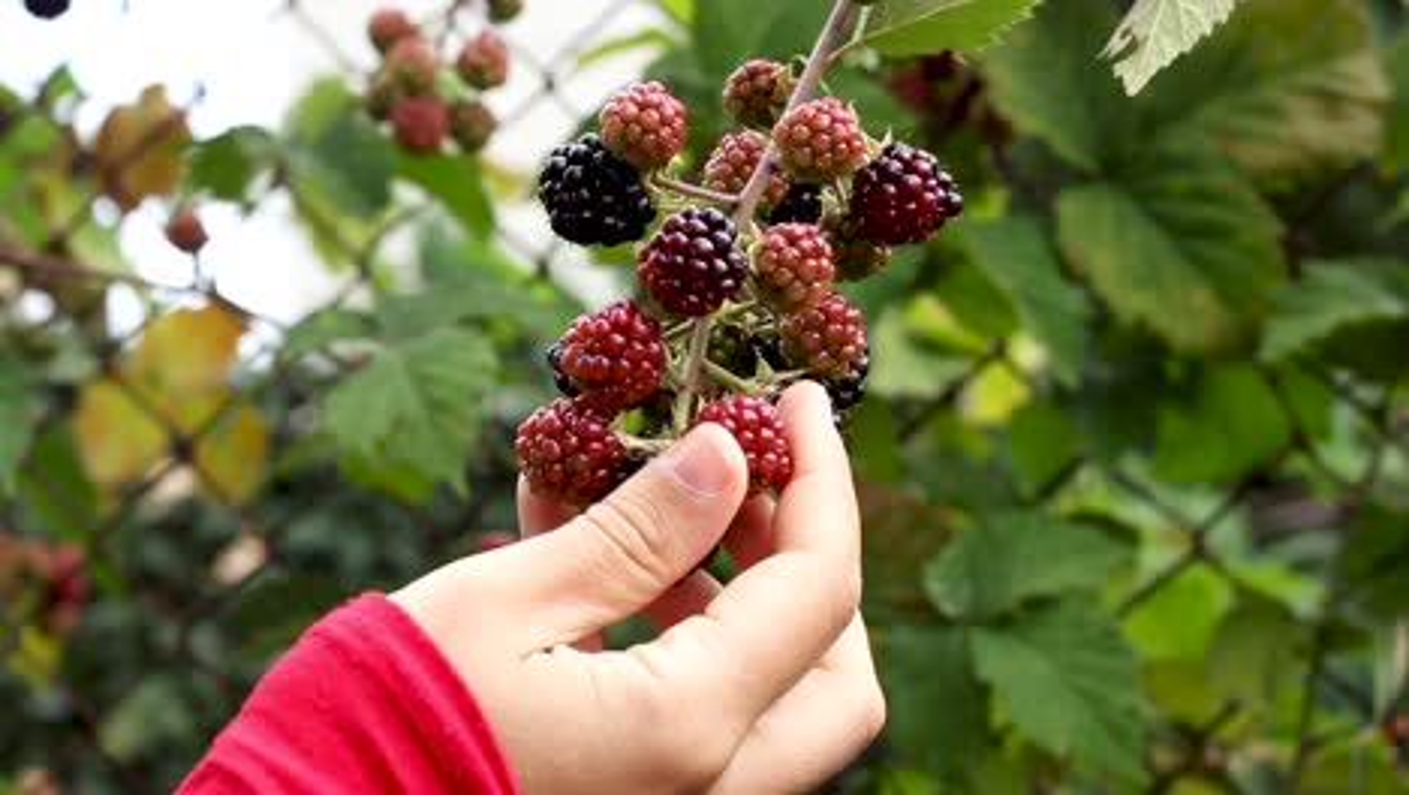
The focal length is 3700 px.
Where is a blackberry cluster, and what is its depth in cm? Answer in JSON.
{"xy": [721, 275], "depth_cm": 55.7}
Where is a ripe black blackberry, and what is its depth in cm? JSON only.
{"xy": [594, 194], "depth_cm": 58.8}
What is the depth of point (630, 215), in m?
0.591
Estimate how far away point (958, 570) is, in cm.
96.5
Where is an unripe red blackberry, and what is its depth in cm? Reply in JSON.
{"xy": [901, 197], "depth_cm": 57.8}
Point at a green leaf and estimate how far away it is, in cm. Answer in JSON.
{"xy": [1175, 248], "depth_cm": 96.3}
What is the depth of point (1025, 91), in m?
0.952
